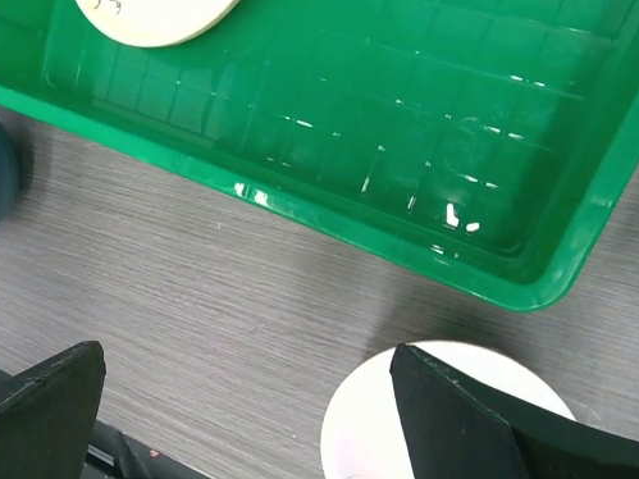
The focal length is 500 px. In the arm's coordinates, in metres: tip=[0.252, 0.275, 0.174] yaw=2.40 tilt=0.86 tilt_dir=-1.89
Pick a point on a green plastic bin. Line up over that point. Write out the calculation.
Green plastic bin: pixel (461, 132)
Going straight down, the gripper lands at: (366, 299)
Offset right in the picture ≈ 0.048 m
Offset up in the picture ≈ 0.089 m
Picture right, in the arm's axes = (cos(yaw), sin(yaw)) = (cos(2.40), sin(2.40)) = (-0.737, 0.675)
Picture up, in the arm's axes = (-sin(yaw), cos(yaw)) = (-0.675, -0.737)
Move = offset right × picture right + offset up × picture up = 0.048 × (-0.737, 0.675) + 0.089 × (-0.675, -0.737) = (-0.095, -0.033) m
Target = tip + move = (0.252, 0.275) + (-0.095, -0.033) = (0.157, 0.242) m
Distance to move = √((-0.095)² + (-0.033)²) = 0.101 m
Lined up to begin with (within 0.02 m)? 0.101 ≥ 0.02, so no
